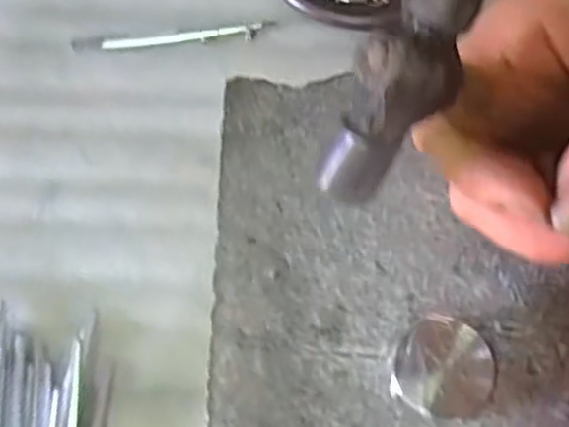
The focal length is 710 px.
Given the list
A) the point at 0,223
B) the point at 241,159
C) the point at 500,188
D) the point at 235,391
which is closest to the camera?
the point at 500,188

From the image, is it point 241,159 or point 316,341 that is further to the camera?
point 241,159

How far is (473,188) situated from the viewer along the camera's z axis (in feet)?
0.64

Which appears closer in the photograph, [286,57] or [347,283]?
[347,283]

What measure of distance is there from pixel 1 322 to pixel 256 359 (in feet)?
0.43

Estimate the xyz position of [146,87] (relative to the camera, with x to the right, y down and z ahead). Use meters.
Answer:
(-0.072, -0.066, 0.372)

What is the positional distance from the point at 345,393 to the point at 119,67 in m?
0.22

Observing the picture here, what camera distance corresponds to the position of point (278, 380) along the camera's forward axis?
25.8cm

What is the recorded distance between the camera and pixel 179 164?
0.35 meters

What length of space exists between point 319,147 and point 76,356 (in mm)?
139

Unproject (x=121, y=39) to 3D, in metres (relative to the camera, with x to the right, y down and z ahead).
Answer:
(-0.088, -0.094, 0.384)

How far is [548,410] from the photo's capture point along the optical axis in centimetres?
25.0

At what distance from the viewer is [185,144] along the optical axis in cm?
35.8

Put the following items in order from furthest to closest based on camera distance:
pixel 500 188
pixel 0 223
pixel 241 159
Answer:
pixel 0 223 → pixel 241 159 → pixel 500 188

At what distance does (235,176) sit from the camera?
29.0cm

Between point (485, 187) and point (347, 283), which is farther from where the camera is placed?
point (347, 283)

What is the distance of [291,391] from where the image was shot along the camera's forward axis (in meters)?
0.26

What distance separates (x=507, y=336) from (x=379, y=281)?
5.0 cm

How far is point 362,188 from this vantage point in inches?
7.27

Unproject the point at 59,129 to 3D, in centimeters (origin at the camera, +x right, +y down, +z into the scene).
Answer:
(-11.5, -4.3, 36.5)

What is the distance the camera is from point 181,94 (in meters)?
0.37

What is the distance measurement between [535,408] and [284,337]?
0.09 meters

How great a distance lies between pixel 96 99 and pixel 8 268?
0.10 meters
